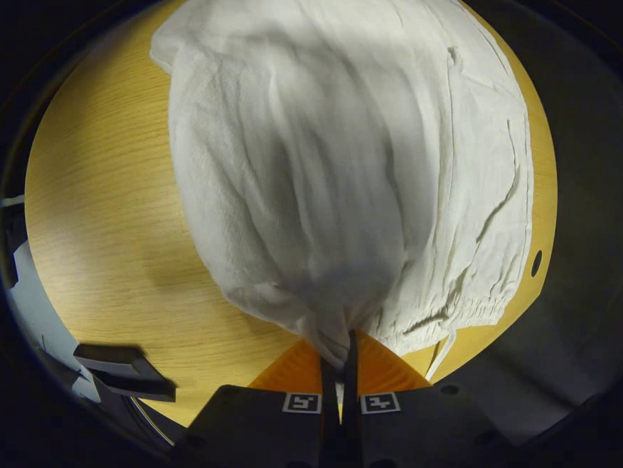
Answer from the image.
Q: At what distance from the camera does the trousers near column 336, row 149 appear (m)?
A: Close to 0.109 metres.
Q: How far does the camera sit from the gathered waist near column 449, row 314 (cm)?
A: Around 15.8 centimetres.
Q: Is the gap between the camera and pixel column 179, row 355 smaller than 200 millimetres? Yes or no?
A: Yes.
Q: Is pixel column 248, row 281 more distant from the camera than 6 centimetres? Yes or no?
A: Yes.
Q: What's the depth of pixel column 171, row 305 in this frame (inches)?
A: It's roughly 4.4 inches from the lens.
